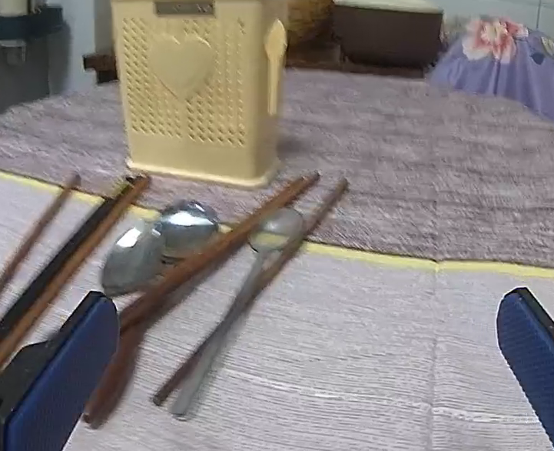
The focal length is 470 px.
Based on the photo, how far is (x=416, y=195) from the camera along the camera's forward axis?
37.0cm

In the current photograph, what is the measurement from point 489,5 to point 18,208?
4.391ft

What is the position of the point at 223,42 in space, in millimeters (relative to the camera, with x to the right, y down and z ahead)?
(-40, -132, 326)

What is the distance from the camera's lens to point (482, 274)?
26.7cm

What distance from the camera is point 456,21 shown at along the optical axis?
101.6cm

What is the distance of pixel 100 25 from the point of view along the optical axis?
107.2 cm

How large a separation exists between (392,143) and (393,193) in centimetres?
12.2

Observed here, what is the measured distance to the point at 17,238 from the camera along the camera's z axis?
0.298 m

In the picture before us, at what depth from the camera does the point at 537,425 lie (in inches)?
6.53

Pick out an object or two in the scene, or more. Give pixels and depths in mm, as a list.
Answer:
- cream holder [201,86]: 351 mm
- table [459,355]: 210 mm
- long-handled spoon [245,301]: 252 mm

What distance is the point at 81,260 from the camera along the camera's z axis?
279 millimetres

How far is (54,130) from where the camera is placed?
501 millimetres

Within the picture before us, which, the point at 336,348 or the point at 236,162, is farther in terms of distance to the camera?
the point at 236,162

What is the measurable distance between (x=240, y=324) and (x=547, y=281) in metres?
0.183

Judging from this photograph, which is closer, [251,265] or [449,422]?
[449,422]

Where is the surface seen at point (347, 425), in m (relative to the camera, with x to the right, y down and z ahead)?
(0.027, 0.082, 0.179)

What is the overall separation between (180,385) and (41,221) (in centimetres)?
19.0

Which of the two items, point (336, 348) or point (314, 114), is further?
point (314, 114)
